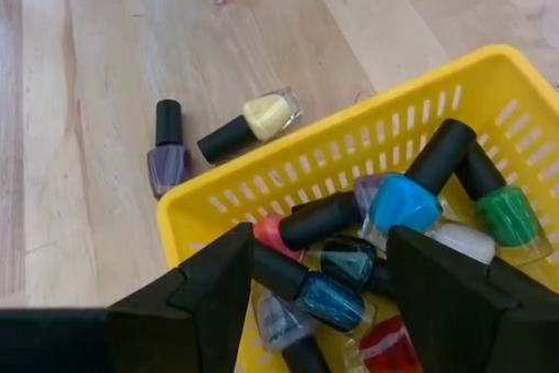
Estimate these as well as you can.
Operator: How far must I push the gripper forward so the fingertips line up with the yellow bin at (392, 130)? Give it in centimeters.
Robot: 5.2 cm.
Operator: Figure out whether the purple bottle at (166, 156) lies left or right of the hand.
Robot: Left.
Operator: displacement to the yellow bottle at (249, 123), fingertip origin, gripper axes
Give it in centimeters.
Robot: Left: 3.0 cm / up: 1.3 cm / forward: 10.1 cm.
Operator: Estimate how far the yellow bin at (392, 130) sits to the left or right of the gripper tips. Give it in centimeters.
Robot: Right: 3.5 cm.
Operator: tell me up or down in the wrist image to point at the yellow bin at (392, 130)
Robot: Up.
